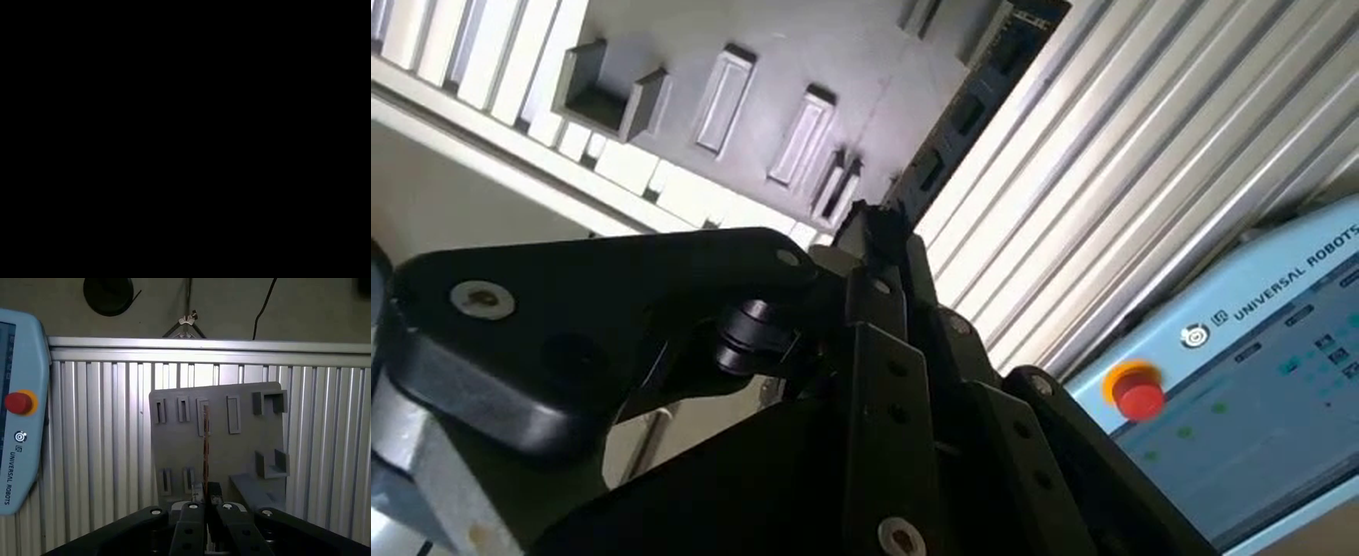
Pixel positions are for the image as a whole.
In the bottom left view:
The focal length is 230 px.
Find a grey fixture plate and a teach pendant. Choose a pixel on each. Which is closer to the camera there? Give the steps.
Grey fixture plate: pixel (243, 451), depth ≈ 36.2 cm
Teach pendant: pixel (18, 423), depth ≈ 32.0 cm
Compare the depths: 32.0 < 36.2
Closer to the camera: teach pendant
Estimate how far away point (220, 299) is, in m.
1.102
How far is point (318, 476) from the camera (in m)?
0.378
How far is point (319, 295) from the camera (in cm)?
111.7
